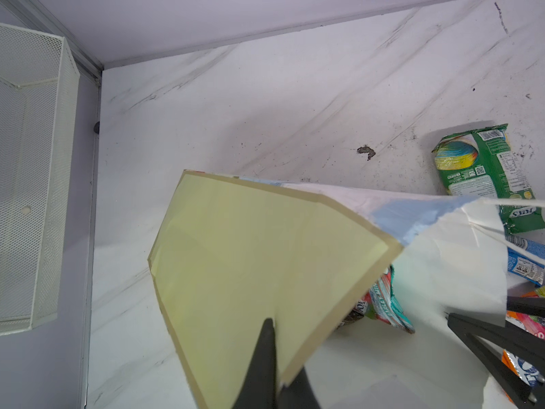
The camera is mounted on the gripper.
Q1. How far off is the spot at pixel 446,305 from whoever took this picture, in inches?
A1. 8.7

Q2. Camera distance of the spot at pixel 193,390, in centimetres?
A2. 10.9

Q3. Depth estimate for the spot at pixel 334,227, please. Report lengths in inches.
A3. 3.5

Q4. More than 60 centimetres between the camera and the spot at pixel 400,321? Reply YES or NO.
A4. NO.

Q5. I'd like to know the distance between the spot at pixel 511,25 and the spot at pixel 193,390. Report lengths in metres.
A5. 0.716

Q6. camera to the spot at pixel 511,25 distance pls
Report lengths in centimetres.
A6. 42.9

